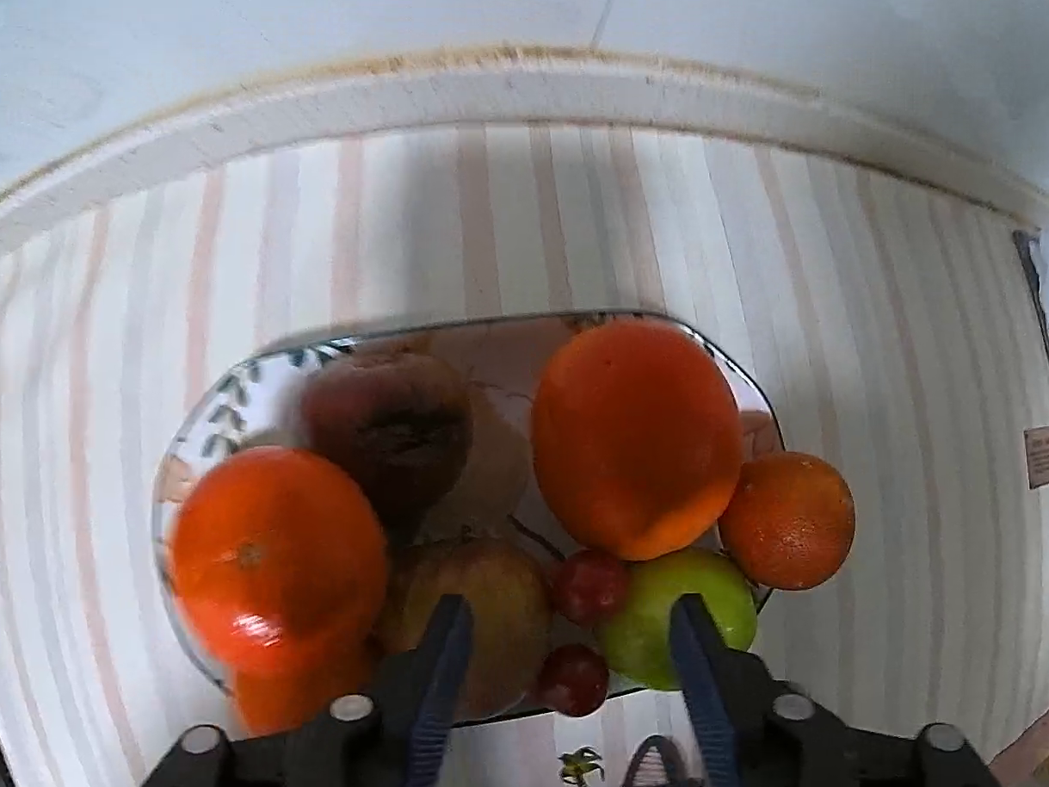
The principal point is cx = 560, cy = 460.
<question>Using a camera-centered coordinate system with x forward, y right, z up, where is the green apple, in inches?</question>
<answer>(6.9, 0.9, -2.3)</answer>
